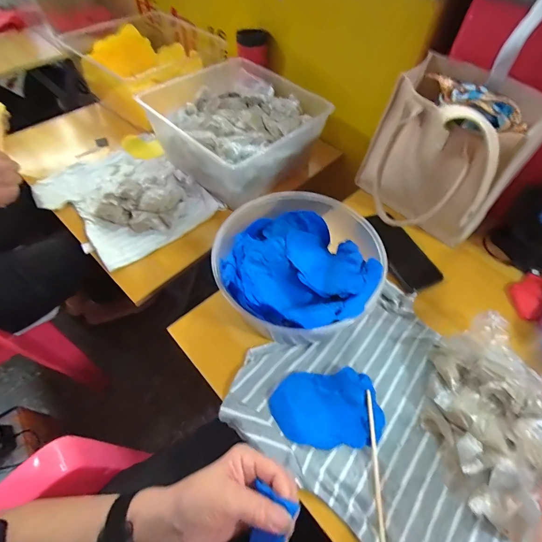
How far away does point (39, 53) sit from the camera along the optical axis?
0.971 m

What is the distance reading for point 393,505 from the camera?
0.352 metres

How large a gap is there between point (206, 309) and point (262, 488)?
0.829 ft

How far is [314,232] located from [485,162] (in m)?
0.249

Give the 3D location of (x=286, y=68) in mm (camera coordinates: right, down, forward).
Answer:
(43, -533, 804)

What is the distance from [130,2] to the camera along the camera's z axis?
1.171m

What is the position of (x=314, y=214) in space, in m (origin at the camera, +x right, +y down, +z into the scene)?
(0.070, -0.091, 0.497)

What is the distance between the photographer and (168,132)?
64.9cm

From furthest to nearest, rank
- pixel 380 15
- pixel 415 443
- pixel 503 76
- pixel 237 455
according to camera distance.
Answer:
1. pixel 380 15
2. pixel 503 76
3. pixel 415 443
4. pixel 237 455

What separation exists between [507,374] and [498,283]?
213 mm

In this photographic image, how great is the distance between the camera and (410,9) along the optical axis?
72.1 cm

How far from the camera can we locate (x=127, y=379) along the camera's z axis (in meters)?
0.937

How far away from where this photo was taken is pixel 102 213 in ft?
2.028

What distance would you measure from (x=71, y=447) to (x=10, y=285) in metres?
0.363

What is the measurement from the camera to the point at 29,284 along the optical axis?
2.135 ft

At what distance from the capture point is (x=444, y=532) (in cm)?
34.0

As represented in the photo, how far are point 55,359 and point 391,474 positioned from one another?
2.556ft

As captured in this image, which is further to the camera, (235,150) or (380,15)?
(380,15)

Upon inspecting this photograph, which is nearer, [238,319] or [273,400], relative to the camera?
[273,400]

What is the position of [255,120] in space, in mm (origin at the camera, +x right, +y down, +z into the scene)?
(-33, -333, 682)

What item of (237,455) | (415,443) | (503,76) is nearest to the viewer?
(237,455)

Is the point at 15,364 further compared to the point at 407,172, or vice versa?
the point at 15,364

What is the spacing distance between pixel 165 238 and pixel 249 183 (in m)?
0.193
